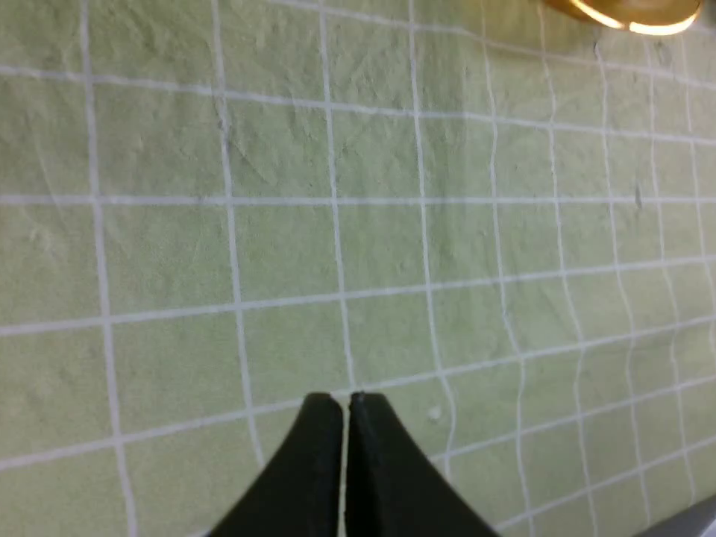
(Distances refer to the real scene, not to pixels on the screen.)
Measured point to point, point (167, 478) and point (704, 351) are 35cm apart.
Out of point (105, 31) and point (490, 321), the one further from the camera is point (490, 321).
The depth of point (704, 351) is 44cm.
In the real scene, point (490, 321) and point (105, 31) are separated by 21cm, point to point.
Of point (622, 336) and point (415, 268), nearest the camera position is point (415, 268).
